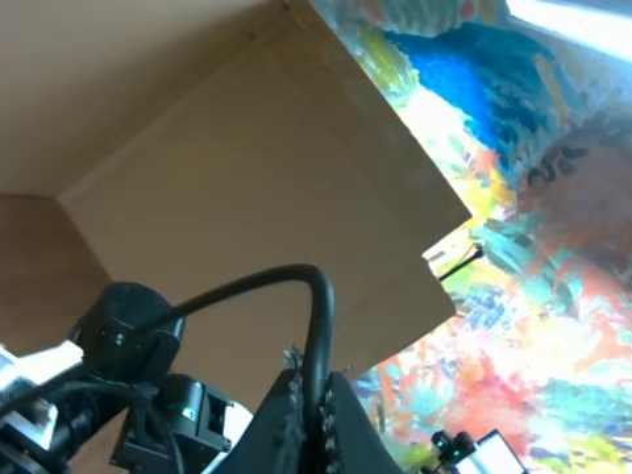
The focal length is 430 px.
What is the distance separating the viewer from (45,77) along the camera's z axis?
704mm

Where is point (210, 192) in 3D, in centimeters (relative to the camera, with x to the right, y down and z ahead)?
(-24.9, -10.4, 100.6)

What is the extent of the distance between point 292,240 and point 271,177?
0.152m

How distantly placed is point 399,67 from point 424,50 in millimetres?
151

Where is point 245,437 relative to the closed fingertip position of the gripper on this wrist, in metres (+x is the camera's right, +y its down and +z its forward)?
(-0.009, -0.004, -0.032)

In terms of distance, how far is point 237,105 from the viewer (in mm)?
984

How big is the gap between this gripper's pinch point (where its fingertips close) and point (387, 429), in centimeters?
250.3

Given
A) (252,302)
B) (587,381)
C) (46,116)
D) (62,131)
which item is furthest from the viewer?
(587,381)

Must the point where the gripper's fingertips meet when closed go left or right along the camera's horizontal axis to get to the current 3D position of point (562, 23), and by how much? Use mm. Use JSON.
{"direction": "right", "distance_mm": 1037}

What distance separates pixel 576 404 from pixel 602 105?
150.6 cm

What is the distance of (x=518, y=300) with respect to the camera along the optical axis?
218.6cm

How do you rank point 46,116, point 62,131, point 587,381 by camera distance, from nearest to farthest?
1. point 46,116
2. point 62,131
3. point 587,381

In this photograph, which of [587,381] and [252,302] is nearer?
[252,302]

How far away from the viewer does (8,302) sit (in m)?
0.757

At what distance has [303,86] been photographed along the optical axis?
3.117ft

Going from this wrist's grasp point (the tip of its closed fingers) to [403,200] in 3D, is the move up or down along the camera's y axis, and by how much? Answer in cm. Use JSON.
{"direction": "up", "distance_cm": 11.3}

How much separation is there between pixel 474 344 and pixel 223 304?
1658 mm

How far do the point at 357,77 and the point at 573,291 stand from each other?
5.986 ft

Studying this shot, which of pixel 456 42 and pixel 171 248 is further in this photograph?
pixel 456 42

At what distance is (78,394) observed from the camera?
299 mm

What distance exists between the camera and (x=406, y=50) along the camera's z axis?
2.212 metres

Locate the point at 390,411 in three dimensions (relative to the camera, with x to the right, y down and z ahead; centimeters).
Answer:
(40.7, 95.5, 232.9)

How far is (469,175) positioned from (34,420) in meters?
2.206

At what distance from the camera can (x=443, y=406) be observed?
2.277 m

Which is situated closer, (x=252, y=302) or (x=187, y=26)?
(x=187, y=26)

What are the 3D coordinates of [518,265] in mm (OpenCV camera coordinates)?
(1034, 145, 2178)

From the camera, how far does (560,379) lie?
7.112ft
